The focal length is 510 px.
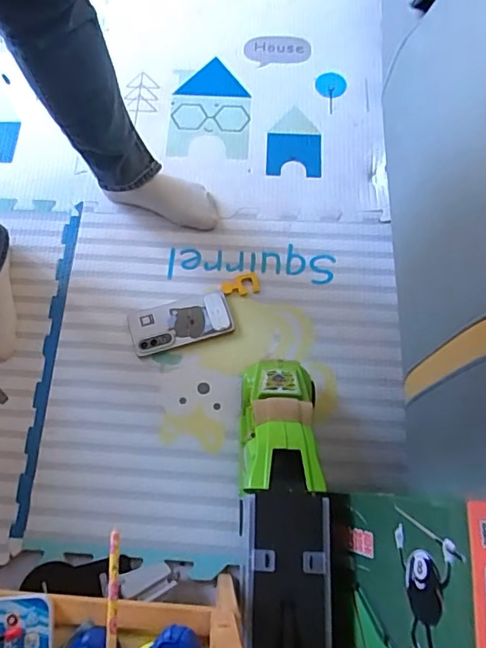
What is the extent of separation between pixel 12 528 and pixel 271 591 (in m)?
0.386

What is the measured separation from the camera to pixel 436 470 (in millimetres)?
510

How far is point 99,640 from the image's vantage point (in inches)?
14.12

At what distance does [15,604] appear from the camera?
0.376 m

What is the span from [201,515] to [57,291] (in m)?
0.424

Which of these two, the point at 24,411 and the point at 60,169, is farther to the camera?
the point at 60,169

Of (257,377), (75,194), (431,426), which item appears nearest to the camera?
(431,426)

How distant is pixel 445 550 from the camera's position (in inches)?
16.15

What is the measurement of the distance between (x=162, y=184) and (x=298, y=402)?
0.479 metres

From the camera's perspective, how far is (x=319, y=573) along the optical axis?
549mm

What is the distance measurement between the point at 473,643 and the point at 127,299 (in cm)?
63.6

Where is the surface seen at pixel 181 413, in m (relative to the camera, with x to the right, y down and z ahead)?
(-0.094, 0.135, 0.759)

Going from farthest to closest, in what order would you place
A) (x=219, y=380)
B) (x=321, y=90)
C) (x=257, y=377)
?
(x=321, y=90), (x=219, y=380), (x=257, y=377)

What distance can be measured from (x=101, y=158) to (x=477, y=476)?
65.5cm

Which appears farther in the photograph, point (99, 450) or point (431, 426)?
point (99, 450)

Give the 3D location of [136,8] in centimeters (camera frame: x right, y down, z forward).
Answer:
(-22.5, -66.2, 107.2)

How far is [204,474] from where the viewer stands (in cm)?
72.5

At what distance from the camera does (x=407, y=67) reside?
714 mm

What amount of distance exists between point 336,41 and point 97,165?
0.578 meters

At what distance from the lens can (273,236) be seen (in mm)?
878

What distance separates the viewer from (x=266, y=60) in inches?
39.88

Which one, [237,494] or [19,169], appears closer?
[237,494]

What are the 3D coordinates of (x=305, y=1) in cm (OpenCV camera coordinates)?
(12.6, -66.1, 107.8)
